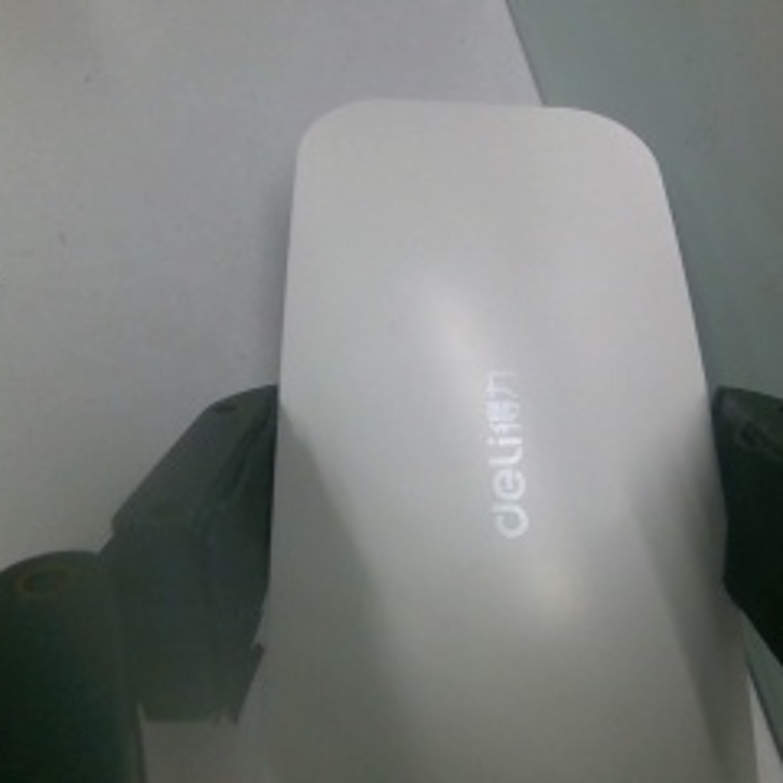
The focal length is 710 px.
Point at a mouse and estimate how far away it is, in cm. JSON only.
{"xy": [500, 621], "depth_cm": 7.7}
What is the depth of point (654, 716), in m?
0.075
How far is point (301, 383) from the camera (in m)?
0.087
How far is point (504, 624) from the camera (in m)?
0.077
